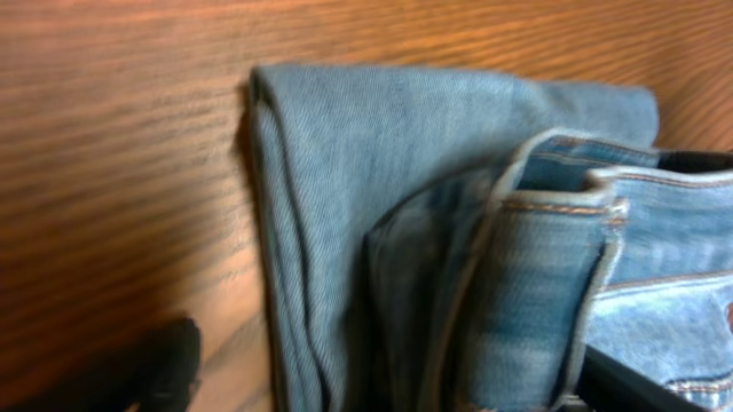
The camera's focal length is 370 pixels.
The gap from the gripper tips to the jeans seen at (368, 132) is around 58 millimeters.
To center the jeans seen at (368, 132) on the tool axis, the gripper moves 1 millimeter right and 44 millimeters up.
